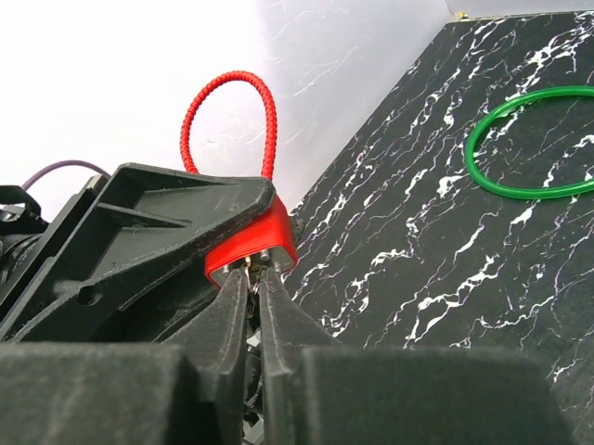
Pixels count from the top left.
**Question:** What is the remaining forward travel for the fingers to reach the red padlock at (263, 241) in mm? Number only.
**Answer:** 8

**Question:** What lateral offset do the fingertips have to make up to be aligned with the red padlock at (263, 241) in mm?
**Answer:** right 3

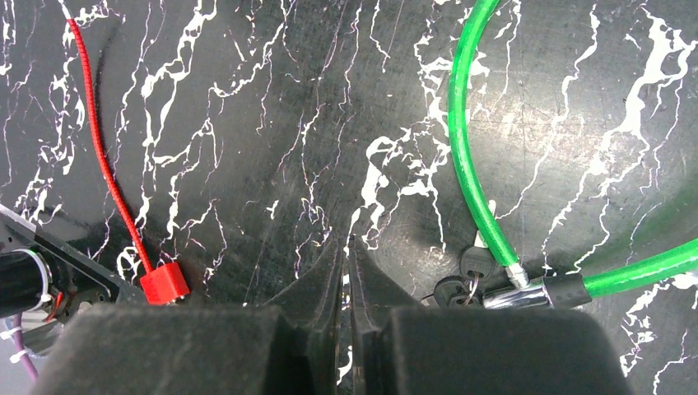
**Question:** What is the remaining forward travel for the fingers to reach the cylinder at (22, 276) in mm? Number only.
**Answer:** 86

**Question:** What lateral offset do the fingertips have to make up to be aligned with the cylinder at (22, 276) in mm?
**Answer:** left 312

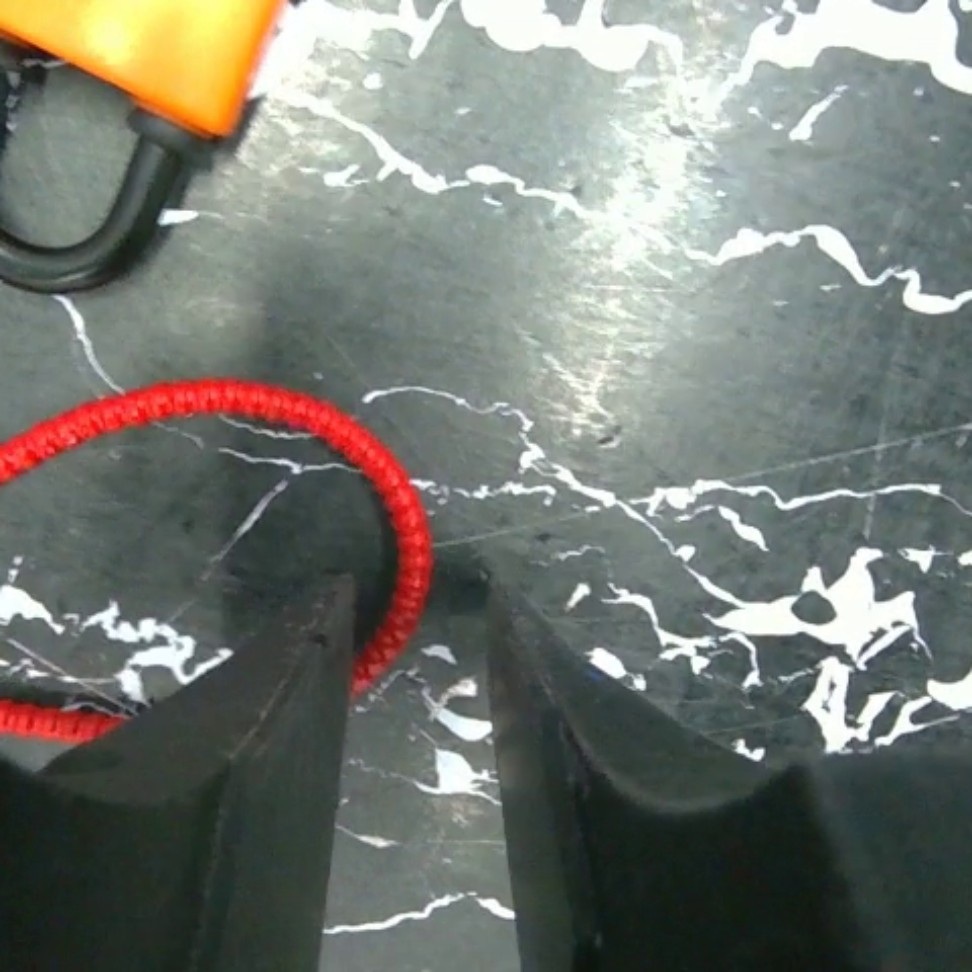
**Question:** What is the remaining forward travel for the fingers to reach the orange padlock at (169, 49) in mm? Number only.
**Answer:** 32

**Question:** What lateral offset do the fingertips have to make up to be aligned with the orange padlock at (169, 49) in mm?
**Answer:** left 31

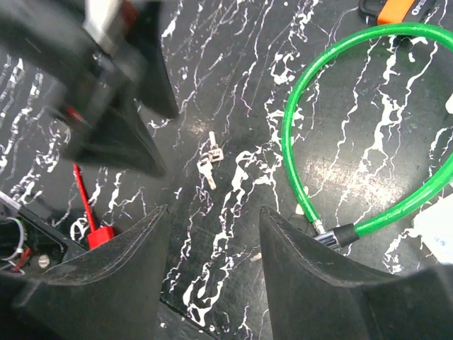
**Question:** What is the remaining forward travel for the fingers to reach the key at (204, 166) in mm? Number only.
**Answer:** 180

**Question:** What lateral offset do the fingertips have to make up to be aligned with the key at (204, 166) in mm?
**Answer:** left 11

